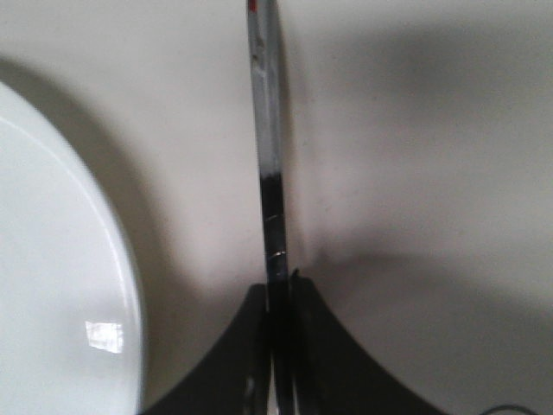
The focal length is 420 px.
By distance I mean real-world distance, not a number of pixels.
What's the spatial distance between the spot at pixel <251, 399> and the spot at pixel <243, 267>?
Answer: 65 millimeters
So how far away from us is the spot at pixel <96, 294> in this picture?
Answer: 131 millimeters
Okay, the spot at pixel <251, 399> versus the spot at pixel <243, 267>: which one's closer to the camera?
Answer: the spot at pixel <251, 399>
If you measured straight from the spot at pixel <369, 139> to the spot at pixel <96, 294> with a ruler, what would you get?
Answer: 95 millimeters
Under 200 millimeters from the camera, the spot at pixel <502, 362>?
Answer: yep
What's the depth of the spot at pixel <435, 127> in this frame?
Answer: 124 millimeters
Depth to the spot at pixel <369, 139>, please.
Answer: 127 millimeters
